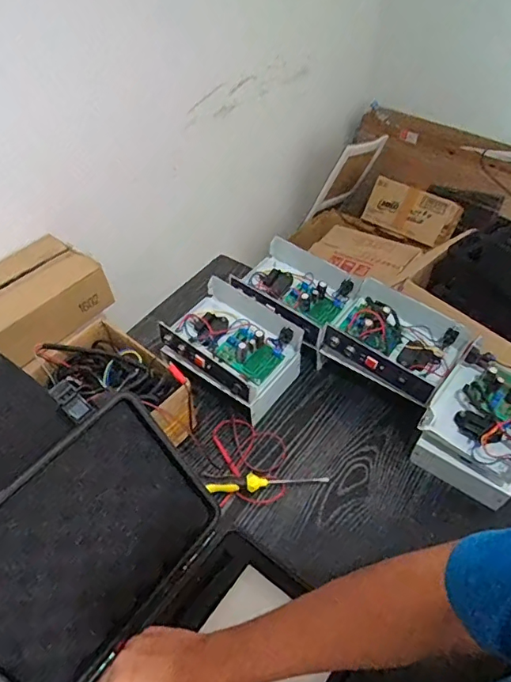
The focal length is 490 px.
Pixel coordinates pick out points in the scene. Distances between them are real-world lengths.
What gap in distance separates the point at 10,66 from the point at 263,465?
1794 millimetres

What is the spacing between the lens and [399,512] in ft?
2.453

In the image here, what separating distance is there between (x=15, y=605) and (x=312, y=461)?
45.3cm

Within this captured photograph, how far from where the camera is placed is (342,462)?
799 mm

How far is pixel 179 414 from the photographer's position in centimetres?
76.5

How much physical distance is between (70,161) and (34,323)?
47.96 inches

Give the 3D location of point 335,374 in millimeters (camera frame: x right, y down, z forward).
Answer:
(144, 60, 888)

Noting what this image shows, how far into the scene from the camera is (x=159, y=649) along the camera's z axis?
19.12 inches

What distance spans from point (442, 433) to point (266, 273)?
0.437 meters

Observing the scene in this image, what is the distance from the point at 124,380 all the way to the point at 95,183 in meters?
1.590

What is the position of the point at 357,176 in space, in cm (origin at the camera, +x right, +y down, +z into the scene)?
(40.0, -64.3, 192.8)

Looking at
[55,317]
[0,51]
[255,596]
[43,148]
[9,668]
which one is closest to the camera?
[9,668]

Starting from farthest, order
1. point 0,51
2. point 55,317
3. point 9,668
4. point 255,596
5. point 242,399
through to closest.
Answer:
point 0,51 > point 55,317 > point 242,399 > point 255,596 > point 9,668

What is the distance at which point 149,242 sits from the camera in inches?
86.66

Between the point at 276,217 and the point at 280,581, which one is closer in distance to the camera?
the point at 280,581

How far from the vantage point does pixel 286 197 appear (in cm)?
201.8

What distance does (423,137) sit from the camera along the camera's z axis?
2025 millimetres

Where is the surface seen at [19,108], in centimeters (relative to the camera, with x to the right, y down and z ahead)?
(-89.8, -88.3, 188.0)

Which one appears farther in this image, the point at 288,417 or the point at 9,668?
the point at 288,417

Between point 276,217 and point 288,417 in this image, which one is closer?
point 288,417

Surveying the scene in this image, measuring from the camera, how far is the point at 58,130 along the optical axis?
1980 millimetres

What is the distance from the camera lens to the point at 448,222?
6.286ft

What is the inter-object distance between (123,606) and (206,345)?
16.48 inches
